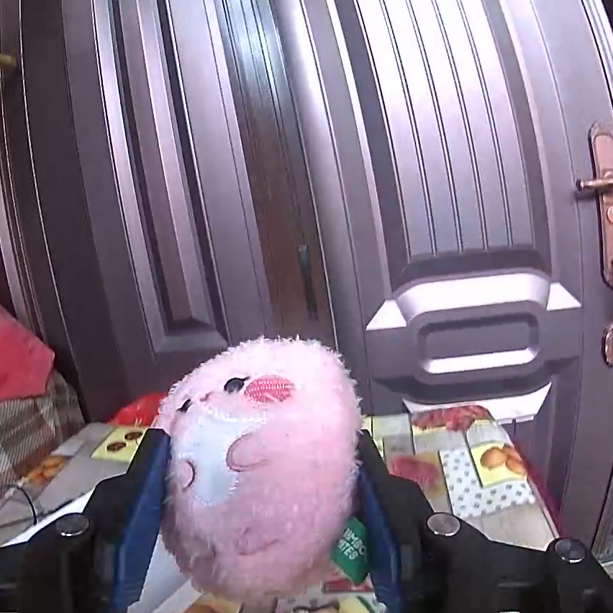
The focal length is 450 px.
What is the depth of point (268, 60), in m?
0.747
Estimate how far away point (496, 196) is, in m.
0.817
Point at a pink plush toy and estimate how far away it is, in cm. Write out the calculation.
Pixel: (264, 423)
Edge pixels: (168, 476), (356, 462)
Size in pixels = sqrt((356 - 168)**2 + (476 - 462)**2) = 189 px
Real size ~ 4.5 cm
Depth = focal length * real size / size in pixels = 450 * 4.5 / 189 = 10.7 cm
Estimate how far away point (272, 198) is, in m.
0.821
